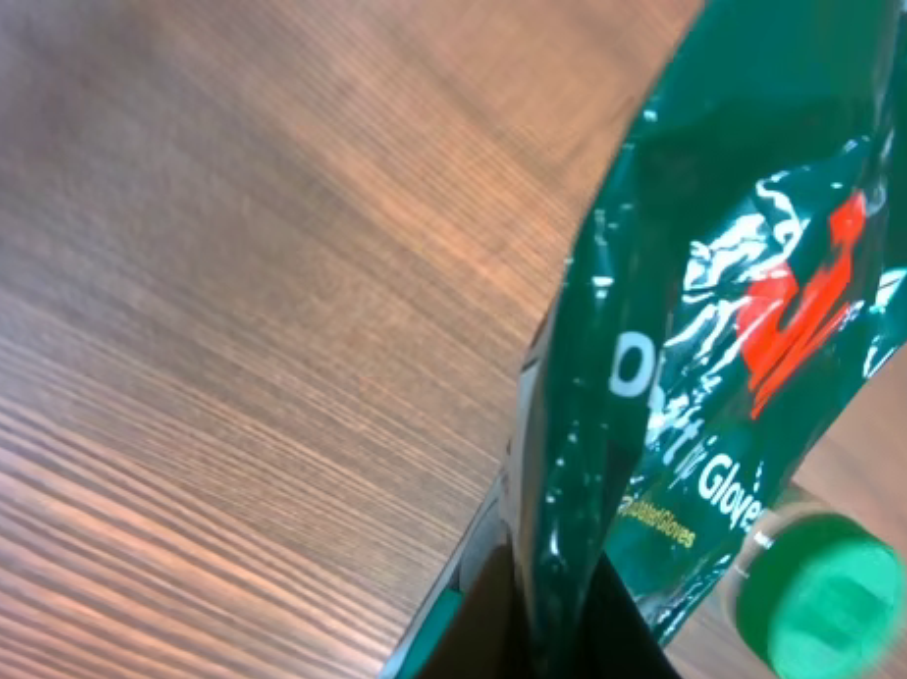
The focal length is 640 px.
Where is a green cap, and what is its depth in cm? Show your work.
Position in the image: (825, 605)
Edge pixels: (765, 662), (883, 544)
Size in pixels = √((883 - 765)² + (662 - 544)²) = 167 px
Actual size ≈ 6.1 cm
Distance from the camera = focal length · actual size / size in pixels = 640 · 6.1 / 167 = 23.4 cm
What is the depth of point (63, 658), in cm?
22.6
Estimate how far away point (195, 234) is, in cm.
20.7
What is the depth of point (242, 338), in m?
0.219
